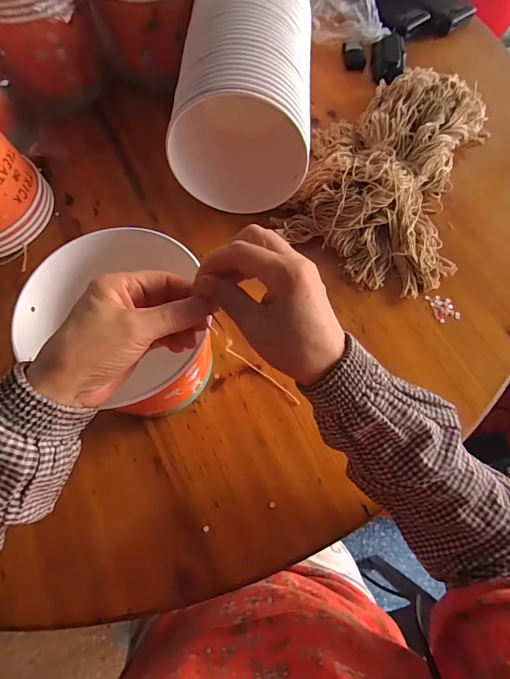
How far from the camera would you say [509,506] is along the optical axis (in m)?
0.269

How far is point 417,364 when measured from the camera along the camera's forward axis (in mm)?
427

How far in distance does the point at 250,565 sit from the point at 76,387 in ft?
0.822

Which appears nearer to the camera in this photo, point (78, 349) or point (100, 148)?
point (78, 349)

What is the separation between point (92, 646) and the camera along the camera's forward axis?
937mm

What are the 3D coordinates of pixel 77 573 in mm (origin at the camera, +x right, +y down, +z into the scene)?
(-168, 223, 350)

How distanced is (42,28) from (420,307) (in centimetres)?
62.2

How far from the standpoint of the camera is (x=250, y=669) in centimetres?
29.1

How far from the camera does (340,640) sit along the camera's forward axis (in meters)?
0.296

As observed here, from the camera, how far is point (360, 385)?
0.801 feet

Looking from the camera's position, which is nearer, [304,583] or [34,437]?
[34,437]

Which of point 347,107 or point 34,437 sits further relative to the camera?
point 347,107

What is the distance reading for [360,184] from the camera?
475 millimetres

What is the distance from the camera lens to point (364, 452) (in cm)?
27.2

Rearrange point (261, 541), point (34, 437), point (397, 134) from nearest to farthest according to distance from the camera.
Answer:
point (34, 437) < point (261, 541) < point (397, 134)

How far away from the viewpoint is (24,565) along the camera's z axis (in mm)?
350

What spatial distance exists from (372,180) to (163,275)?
33.0 centimetres

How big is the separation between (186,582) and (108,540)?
0.087 m

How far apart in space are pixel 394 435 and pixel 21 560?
364mm

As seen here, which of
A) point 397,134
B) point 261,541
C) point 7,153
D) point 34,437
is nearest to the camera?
point 34,437

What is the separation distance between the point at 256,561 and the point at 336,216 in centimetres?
39.9

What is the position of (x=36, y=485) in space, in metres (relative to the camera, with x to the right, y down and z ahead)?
(-0.131, 0.088, 0.221)

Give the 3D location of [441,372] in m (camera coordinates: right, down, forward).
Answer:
(0.214, 0.038, 0.422)
